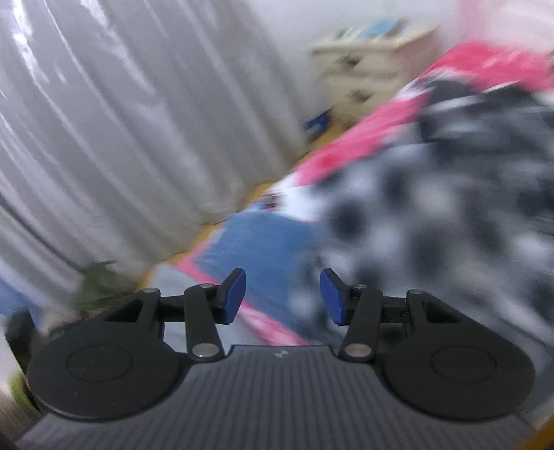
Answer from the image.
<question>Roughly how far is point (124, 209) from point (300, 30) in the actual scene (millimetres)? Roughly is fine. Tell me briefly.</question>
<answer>roughly 1222 mm</answer>
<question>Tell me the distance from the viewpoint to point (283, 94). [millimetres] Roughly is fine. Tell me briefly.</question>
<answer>Somewhere near 1161 mm.</answer>
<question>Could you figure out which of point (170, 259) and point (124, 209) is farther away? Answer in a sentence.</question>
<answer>Point (170, 259) is deeper.</answer>
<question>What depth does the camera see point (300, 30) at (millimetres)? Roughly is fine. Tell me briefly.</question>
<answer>Roughly 1029 mm from the viewpoint.</answer>
